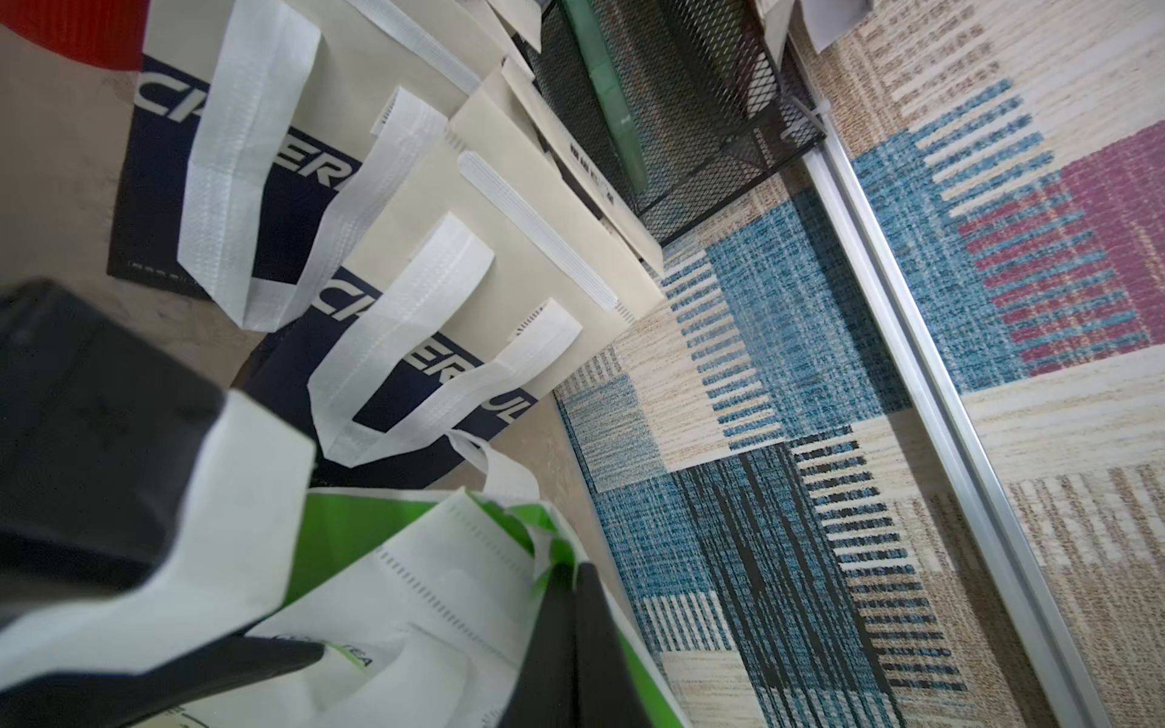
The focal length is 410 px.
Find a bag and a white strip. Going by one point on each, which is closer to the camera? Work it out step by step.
Bag: pixel (503, 274), depth: about 18.8 cm
White strip: pixel (479, 173), depth: about 16.0 cm
Depths: 16.0 < 18.8
Answer: white strip
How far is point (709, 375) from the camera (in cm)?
47.5
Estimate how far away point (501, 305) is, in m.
0.20
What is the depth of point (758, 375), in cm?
44.6
